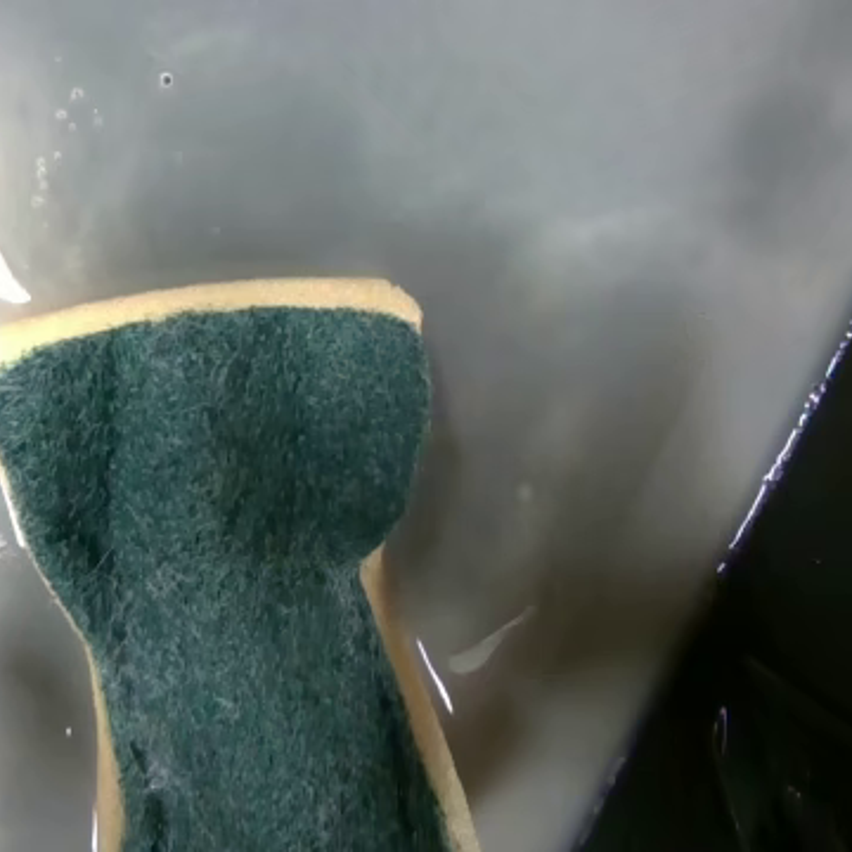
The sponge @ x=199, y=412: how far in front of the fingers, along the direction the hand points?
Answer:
1.3 cm
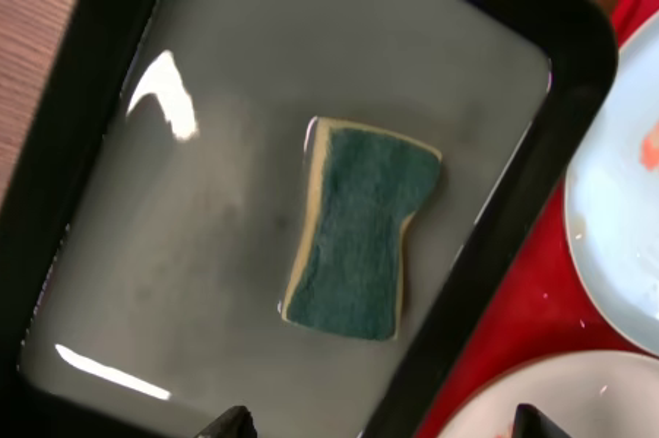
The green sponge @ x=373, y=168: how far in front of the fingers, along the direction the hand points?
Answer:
12.0 cm
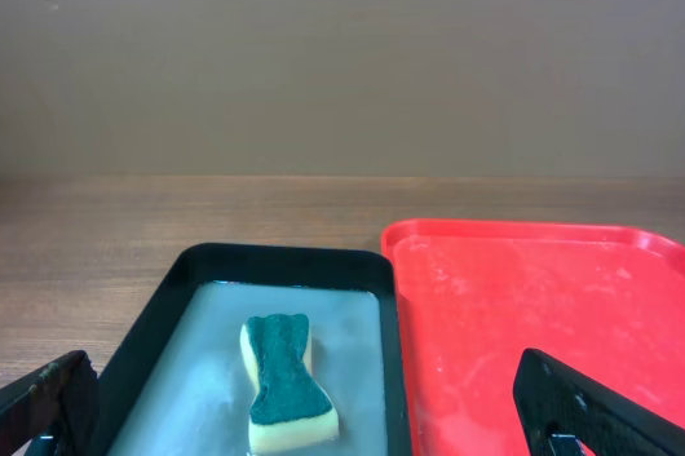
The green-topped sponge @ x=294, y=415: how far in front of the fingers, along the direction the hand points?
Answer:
10.0 cm
